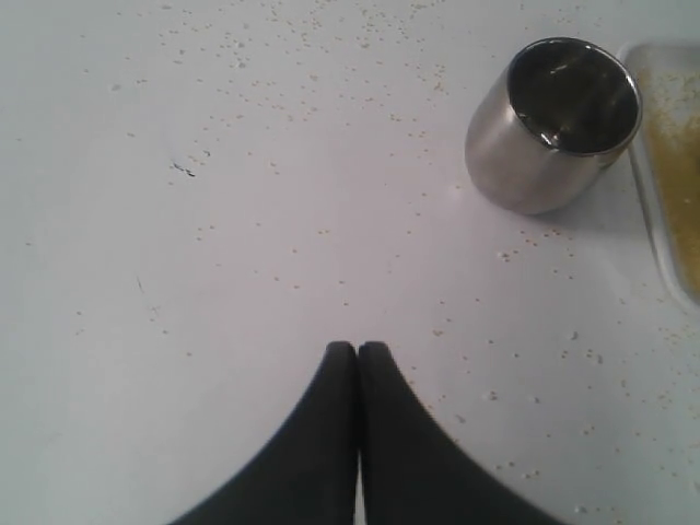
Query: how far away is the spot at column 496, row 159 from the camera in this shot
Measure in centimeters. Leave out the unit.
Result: 27.1
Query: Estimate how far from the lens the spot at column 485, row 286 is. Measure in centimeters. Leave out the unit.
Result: 29.2
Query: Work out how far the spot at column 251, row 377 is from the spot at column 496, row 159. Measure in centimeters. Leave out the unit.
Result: 16.3
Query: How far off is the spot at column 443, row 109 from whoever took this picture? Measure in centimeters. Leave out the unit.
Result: 33.4
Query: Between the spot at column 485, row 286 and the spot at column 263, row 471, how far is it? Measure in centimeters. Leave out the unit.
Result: 23.8
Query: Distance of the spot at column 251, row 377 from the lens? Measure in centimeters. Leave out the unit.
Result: 26.2
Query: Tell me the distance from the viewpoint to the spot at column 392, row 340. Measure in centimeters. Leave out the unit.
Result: 27.6
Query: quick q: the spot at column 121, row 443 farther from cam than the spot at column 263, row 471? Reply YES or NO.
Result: YES
